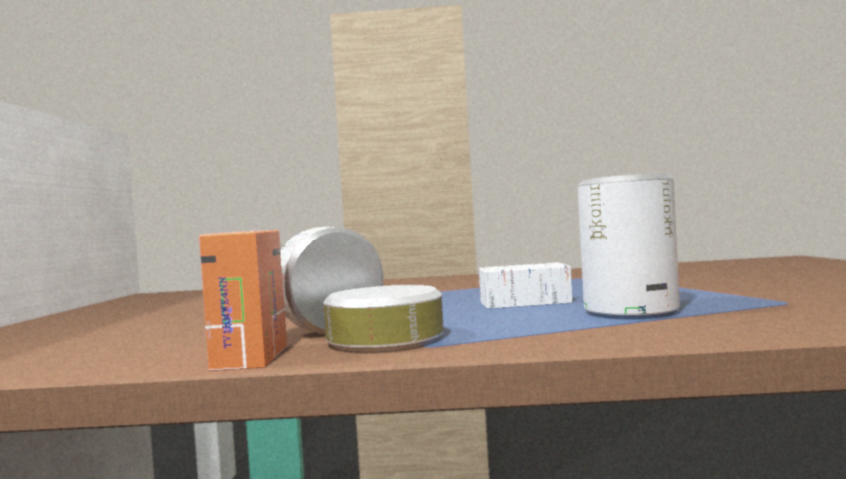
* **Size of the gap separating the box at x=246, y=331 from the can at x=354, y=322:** 1 in
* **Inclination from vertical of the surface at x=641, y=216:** 0 degrees
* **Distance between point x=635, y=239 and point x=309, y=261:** 10 in
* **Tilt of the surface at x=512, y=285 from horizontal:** 90 degrees
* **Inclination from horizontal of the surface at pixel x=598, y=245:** 90 degrees
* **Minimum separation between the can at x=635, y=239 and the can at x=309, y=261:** 6 in
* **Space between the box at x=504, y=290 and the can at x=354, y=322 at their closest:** 4 in
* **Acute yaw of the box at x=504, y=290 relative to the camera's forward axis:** 87 degrees
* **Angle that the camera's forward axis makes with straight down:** 88 degrees
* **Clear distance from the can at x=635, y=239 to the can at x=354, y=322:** 5 in
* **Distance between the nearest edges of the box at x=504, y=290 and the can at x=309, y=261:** 4 in
